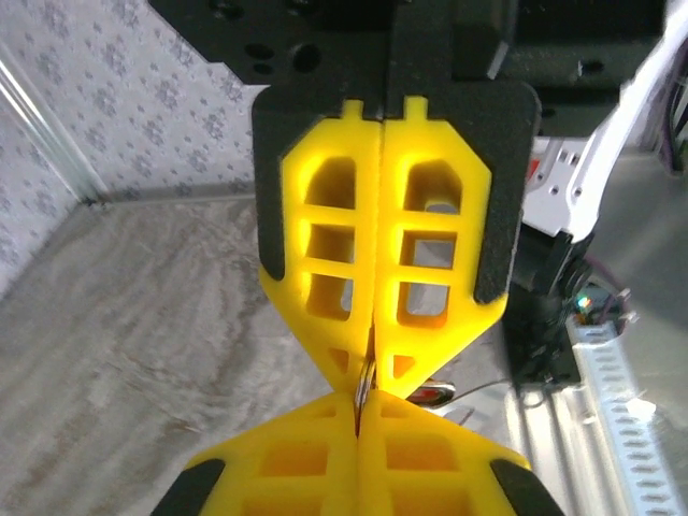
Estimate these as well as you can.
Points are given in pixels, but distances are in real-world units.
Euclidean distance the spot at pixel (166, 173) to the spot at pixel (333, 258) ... 81.5 centimeters.
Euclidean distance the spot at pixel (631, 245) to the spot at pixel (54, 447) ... 73.8 centimeters.
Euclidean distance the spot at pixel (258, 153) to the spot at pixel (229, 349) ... 47.9 centimeters.
